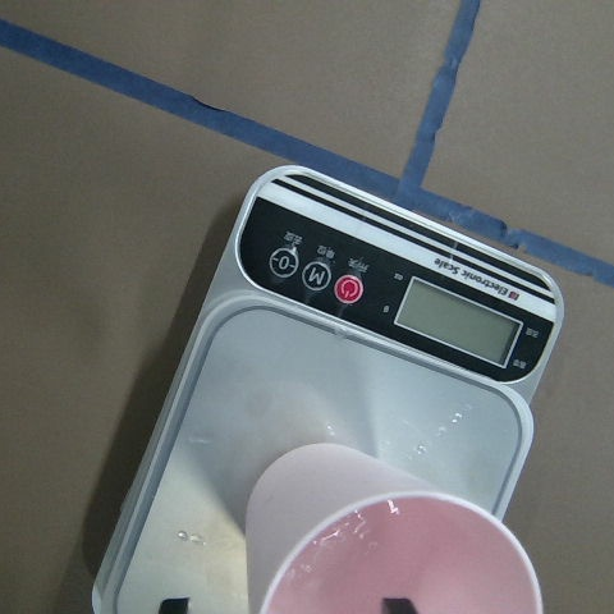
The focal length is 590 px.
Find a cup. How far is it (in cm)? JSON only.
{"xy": [328, 521], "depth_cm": 16.4}
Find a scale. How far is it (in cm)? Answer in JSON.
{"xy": [362, 326], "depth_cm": 24.5}
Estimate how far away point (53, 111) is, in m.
0.243
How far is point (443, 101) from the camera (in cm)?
26.4
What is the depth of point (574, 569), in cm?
28.8
